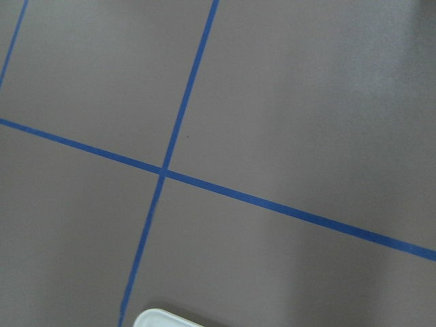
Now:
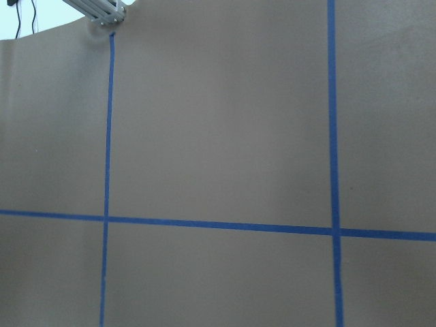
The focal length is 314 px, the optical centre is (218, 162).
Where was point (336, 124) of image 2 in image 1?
[195, 76]
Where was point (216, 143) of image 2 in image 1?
[97, 69]
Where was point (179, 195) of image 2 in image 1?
[52, 109]
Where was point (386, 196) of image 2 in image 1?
[211, 150]
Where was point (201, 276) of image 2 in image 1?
[48, 187]
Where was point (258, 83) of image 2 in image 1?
[147, 22]
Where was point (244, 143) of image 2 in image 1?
[118, 75]
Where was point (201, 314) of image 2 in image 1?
[37, 220]
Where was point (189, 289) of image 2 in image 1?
[34, 197]
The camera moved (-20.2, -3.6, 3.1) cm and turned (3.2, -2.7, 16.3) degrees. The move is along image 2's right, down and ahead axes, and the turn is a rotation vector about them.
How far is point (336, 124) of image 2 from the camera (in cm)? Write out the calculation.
Same point in image 1: (195, 76)
Lens distortion: small
With the camera's turn undone = (195, 76) rotated by (-3.2, 2.7, -16.3) degrees = (189, 102)
Shift in x = 189 − 336 = -147 px
Pixels from centre = 189 − 218 = -29 px
Depth = (focal length × move right − pixels from centre × move ahead) ÷ shift = (314 × (-20.2) − (-29) × 3.1) ÷ (-147) = (-6342.8 − (-89.9)) ÷ (-147) = -6252.9 ÷ (-147) = 42.5 cm
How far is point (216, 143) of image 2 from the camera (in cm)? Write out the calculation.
Same point in image 1: (97, 69)
Lens distortion: small
With the camera's turn undone = (97, 69) rotated by (-3.2, 2.7, -16.3) degrees = (97, 123)
Shift in x = 97 − 216 = -119 px
Pixels from centre = 97 − 218 = -121 px
Depth = (focal length × move right − pixels from centre × move ahead) ÷ shift = (314 × (-20.2) − (-121) × 3.1) ÷ (-119) = (-6342.8 − (-375.1)) ÷ (-119) = -5967.7 ÷ (-119) = 50.1 cm
